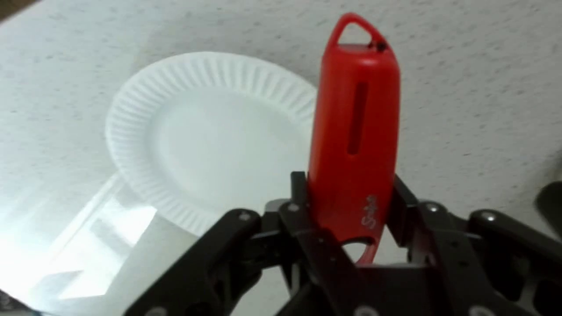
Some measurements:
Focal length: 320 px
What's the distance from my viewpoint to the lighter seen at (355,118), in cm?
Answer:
12.8 cm.
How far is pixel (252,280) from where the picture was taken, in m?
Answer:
0.120 m.
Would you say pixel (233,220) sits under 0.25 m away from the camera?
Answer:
Yes.
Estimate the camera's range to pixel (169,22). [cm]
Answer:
22.9 cm.
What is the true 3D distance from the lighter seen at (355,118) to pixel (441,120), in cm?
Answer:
15.1 cm.
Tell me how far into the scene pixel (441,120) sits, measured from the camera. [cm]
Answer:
24.6 cm.
